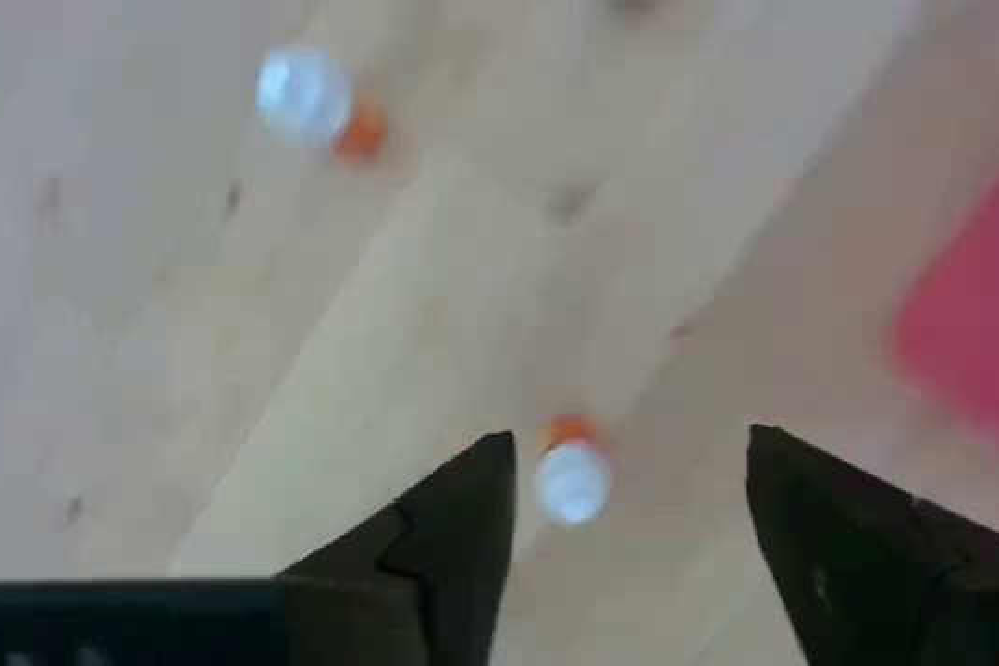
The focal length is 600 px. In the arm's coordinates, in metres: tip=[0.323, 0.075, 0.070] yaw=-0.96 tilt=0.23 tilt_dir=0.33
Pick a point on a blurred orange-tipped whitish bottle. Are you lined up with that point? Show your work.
Blurred orange-tipped whitish bottle: pixel (570, 474)
Going straight down, the gripper lands at: (589, 370)
Gap right in the image ≈ -0.007 m
Gap up in the image ≈ -0.019 m
Image right, in the arm's axes = (cos(yaw), sin(yaw)) = (cos(-0.96), sin(-0.96)) = (0.574, -0.819)
Image up, in the arm's axes = (-sin(yaw), cos(yaw)) = (0.819, 0.574)
Move = gap right * image right + gap up * image up = -0.007 * (0.574, -0.819) + (-0.019) * (0.819, 0.574) = (-0.020, -0.005) m
New position = tip + move = (0.323, 0.075) + (-0.020, -0.005) = (0.303, 0.070) m
Distance to move = sqrt((-0.020)^2 + (-0.005)^2) = 0.021 m
Lined up (within 0.02 m)? 0.021 >= 0.02, so no
